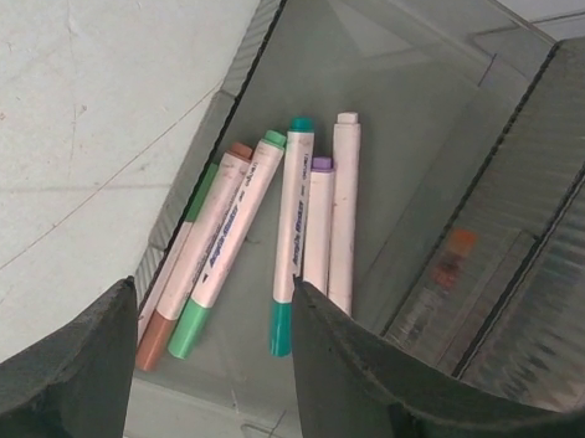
estimated depth of the point at (292, 192) - 26.5 cm.
camera range to the point at (467, 124) - 29.8 cm.
distance to the point at (134, 58) minus distance to the point at (15, 376) - 16.8 cm.
viewer distance to the point at (186, 436) - 29.5 cm.
